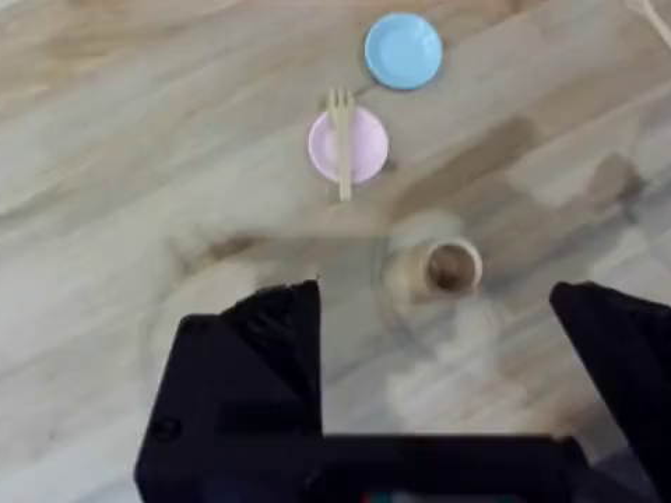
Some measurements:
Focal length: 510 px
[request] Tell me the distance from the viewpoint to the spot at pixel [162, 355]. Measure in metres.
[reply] The distance from the camera to the spot at pixel [162, 355] is 0.478 metres.
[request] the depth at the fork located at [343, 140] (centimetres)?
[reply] Relative to the camera, the fork located at [343, 140] sits at a depth of 49.9 centimetres.
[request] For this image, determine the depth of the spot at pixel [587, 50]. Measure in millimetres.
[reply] The spot at pixel [587, 50] lies at roughly 548 millimetres from the camera.
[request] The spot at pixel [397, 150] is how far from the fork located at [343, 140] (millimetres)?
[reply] Measured point to point, the fork located at [343, 140] and the spot at pixel [397, 150] are 59 millimetres apart.
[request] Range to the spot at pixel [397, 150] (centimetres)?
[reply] In camera coordinates, the spot at pixel [397, 150] has a depth of 51.7 centimetres.
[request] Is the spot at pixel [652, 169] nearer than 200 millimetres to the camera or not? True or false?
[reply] False
